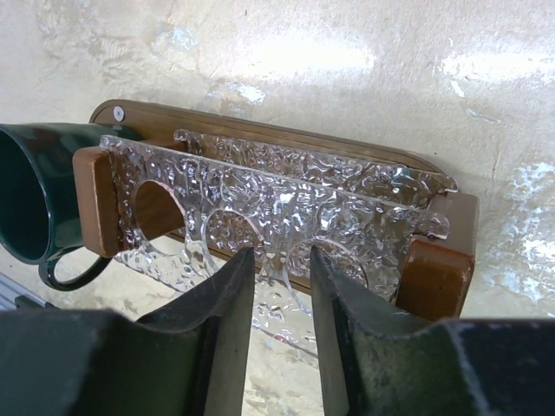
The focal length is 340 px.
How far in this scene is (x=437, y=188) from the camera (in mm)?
162

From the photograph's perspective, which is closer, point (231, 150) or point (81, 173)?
point (81, 173)

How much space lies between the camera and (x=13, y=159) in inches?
9.22

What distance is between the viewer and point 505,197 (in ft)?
0.58

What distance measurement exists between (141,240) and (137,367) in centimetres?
16.2

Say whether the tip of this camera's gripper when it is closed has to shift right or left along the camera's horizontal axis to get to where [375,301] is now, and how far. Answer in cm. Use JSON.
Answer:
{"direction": "right", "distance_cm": 2.4}

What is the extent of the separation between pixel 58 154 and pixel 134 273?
0.19 metres

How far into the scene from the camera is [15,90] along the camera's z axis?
1.250 feet

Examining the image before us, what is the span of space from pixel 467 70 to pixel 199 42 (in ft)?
0.58

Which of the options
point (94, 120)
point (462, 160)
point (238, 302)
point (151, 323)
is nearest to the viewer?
point (151, 323)

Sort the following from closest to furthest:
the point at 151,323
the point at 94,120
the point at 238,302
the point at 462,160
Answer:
the point at 151,323, the point at 238,302, the point at 462,160, the point at 94,120

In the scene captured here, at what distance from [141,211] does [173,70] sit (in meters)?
0.13

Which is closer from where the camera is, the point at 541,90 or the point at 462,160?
the point at 541,90

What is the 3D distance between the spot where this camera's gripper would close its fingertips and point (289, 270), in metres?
0.008

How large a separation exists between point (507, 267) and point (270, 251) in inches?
5.31

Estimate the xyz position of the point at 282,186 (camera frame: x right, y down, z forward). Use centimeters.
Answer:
(-0.1, -1.1, 14.0)

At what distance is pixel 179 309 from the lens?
0.08 metres

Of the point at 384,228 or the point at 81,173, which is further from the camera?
the point at 81,173

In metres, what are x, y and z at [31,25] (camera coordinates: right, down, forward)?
(-0.251, -0.186, 0.335)

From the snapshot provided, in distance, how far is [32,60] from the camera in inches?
13.77

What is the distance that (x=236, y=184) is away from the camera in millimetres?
150

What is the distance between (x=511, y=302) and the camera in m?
0.19

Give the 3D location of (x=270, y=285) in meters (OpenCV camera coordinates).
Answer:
(-0.006, 0.033, 0.158)

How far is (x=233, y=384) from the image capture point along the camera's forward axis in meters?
0.09

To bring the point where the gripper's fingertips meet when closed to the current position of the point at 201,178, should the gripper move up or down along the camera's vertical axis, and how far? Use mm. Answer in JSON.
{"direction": "up", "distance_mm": 34}

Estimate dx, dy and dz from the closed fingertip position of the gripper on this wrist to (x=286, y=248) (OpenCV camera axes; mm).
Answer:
(2, -3, -2)

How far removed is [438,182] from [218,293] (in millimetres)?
120
